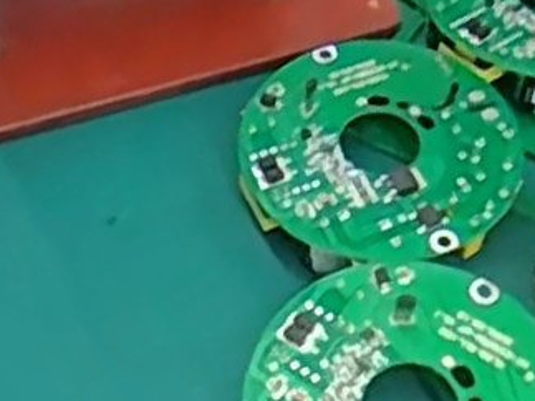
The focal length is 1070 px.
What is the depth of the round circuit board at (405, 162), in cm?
25.8
